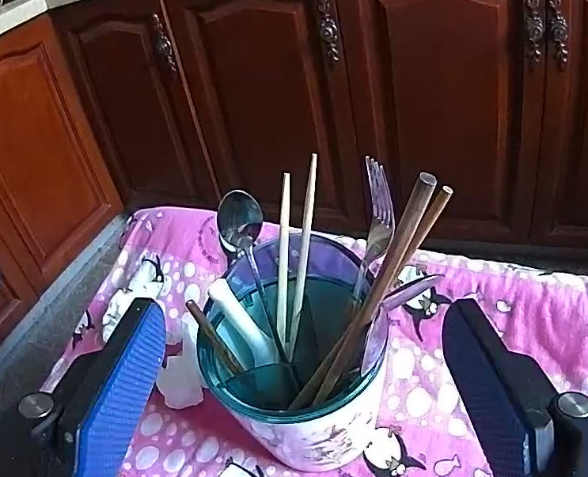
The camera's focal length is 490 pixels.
(1) How far back from the spot at pixel <240, 463> is the spot at pixel <96, 198> along the optical axis? In centimetres, please. Just the number.
Solution: 104.7
(2) 80 cm: is the spot at pixel <392, 361> farther than that from the camera? (yes/no)
Solution: No
(3) Which is the more distant of the spot at pixel <204, 29> and the spot at pixel <80, 54>?
Solution: spot at pixel <80, 54>
(4) Please verify whether the lens is less than 69 cm from the spot at pixel <50, 314>. (yes/no)
Solution: No
(5) Please verify whether the lens is less than 60 cm from the spot at pixel <36, 5>. (yes/no)
Solution: No
(6) How far is the spot at pixel <96, 198> to the spot at pixel <36, 5>? In centimetres, please. Just the number.
Solution: 60.4
